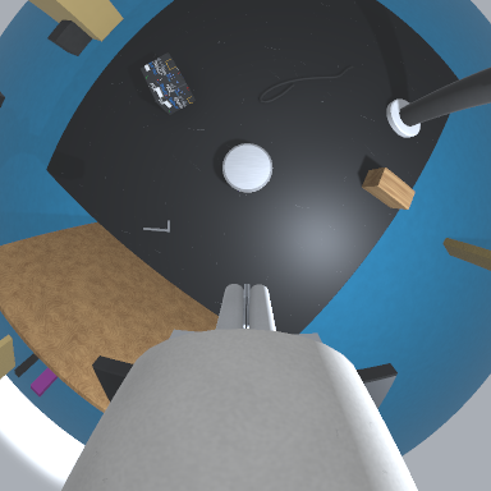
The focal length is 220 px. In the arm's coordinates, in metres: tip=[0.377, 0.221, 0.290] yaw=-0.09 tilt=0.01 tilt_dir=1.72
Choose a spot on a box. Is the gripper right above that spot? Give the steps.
Box: pixel (168, 85)
Spot straight below the gripper: (248, 229)
Gap right in the picture ≈ -0.142 m
Gap up in the picture ≈ 0.256 m
Picture right, in the arm's axes = (cos(yaw), sin(yaw)) = (cos(-0.09), sin(-0.09)) = (0.996, -0.090)
Picture up, in the arm's axes = (-sin(yaw), cos(yaw)) = (0.090, 0.996)
Move = gap right * picture right + gap up * picture up = -0.142 * (0.996, -0.090) + 0.256 * (0.090, 0.996) = (-0.118, 0.268) m
Goal = tip + move = (0.377, 0.221) + (-0.118, 0.268) = (0.259, 0.489) m
Distance to move = sqrt((-0.118)^2 + 0.268^2) = 0.293 m
Lined up (within 0.02 m)? 0.293 >= 0.02, so no
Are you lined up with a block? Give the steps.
Block: pixel (389, 188)
Spot straight below the gripper: (248, 229)
Gap right in the picture ≈ 0.249 m
Gap up in the picture ≈ 0.094 m
Picture right, in the arm's axes = (cos(yaw), sin(yaw)) = (cos(-0.09), sin(-0.09)) = (0.996, -0.090)
Picture up, in the arm's axes = (-sin(yaw), cos(yaw)) = (0.090, 0.996)
Move = gap right * picture right + gap up * picture up = 0.249 * (0.996, -0.090) + 0.094 * (0.090, 0.996) = (0.256, 0.071) m
Goal = tip + move = (0.377, 0.221) + (0.256, 0.071) = (0.633, 0.292) m
Distance to move = sqrt(0.256^2 + 0.071^2) = 0.266 m
Lined up (within 0.02 m)? 0.266 >= 0.02, so no
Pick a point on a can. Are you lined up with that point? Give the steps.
Can: pixel (247, 168)
Spot straight below the gripper: (248, 229)
Gap right in the picture ≈ -0.006 m
Gap up in the picture ≈ 0.109 m
Picture right, in the arm's axes = (cos(yaw), sin(yaw)) = (cos(-0.09), sin(-0.09)) = (0.996, -0.090)
Picture up, in the arm's axes = (-sin(yaw), cos(yaw)) = (0.090, 0.996)
Move = gap right * picture right + gap up * picture up = -0.006 * (0.996, -0.090) + 0.109 * (0.090, 0.996) = (0.004, 0.109) m
Goal = tip + move = (0.377, 0.221) + (0.004, 0.109) = (0.381, 0.330) m
Distance to move = sqrt(0.004^2 + 0.109^2) = 0.109 m
Lined up (within 0.02 m)? 0.109 >= 0.02, so no
